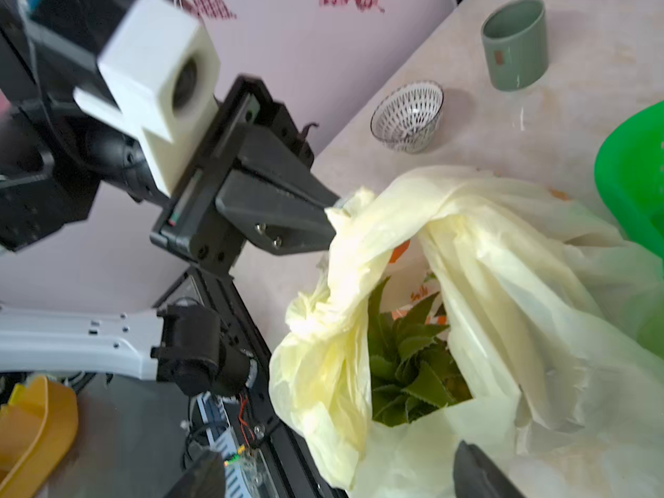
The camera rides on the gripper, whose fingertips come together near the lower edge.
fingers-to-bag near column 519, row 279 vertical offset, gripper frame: Up: 23mm
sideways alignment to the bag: Right: 69mm
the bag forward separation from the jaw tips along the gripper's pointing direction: 57mm
